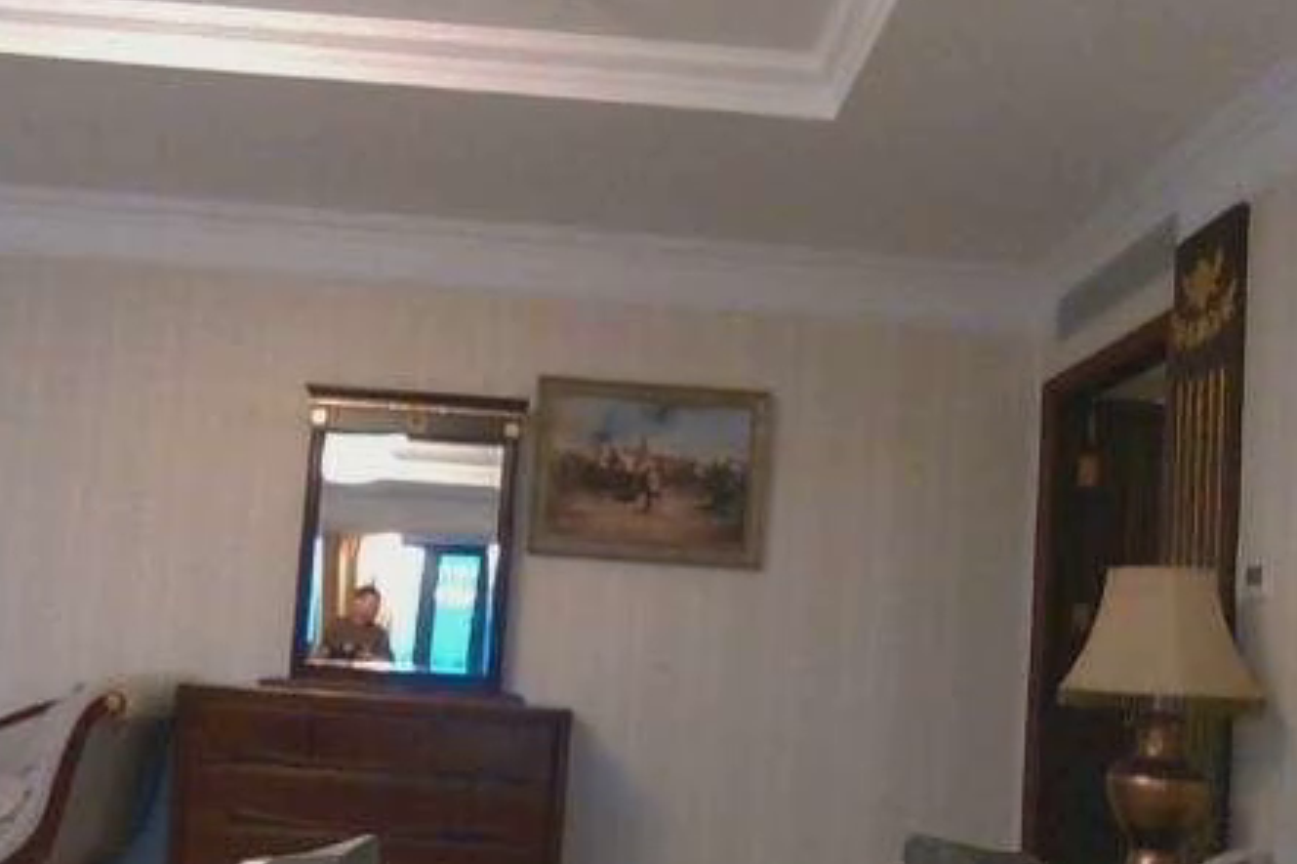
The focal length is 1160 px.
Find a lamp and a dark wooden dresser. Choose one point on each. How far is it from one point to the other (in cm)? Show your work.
Lamp: pixel (1157, 645), depth ≈ 248.6 cm
Dark wooden dresser: pixel (288, 768), depth ≈ 328.6 cm
Offset in the image plane ≈ 211.7 cm
Depth offset = 328.6 − 248.6 = 80.0 cm
Straight-line distance = √(offset in the image plane² + depth offset²) = √(211.7² + 80.0²) = 226.3 cm
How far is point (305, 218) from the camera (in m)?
3.86
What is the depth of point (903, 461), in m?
3.89
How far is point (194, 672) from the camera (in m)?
3.76
